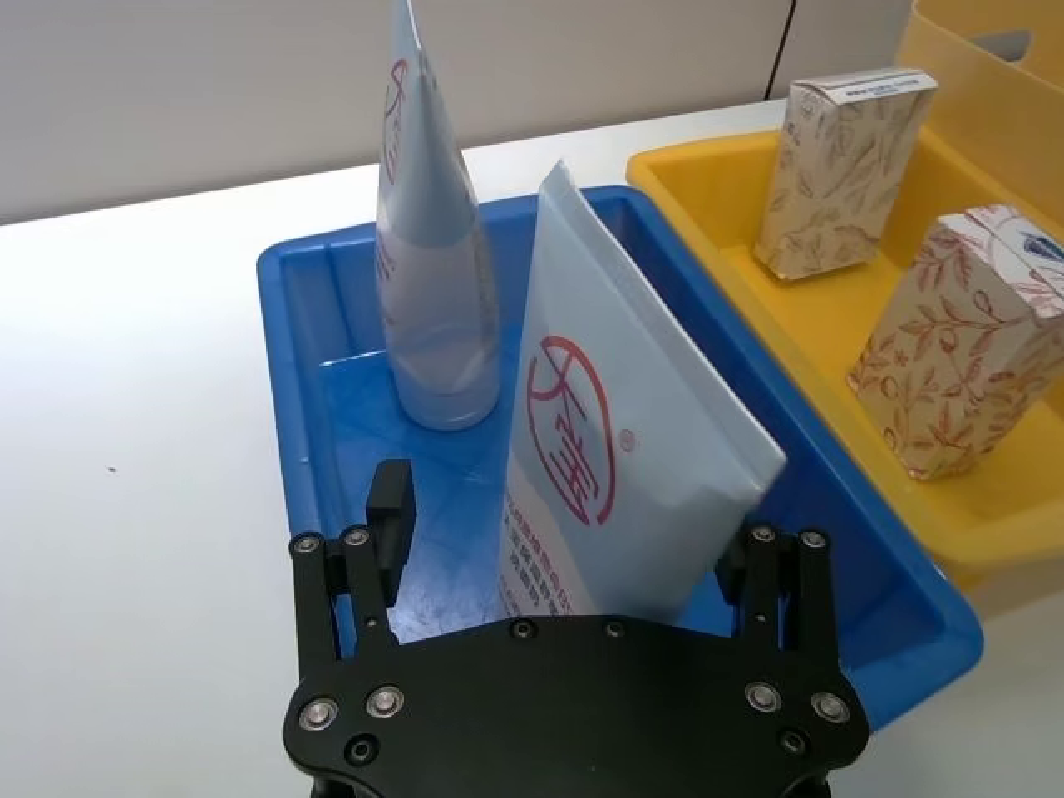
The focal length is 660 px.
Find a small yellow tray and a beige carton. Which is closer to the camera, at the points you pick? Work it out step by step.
Small yellow tray: at (715, 182), depth: about 35.6 cm
Beige carton: at (852, 125), depth: about 31.3 cm
Comparison: 31.3 < 35.6
Closer: beige carton
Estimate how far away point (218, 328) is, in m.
0.35
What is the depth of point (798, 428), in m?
0.22
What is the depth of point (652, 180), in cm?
32.0
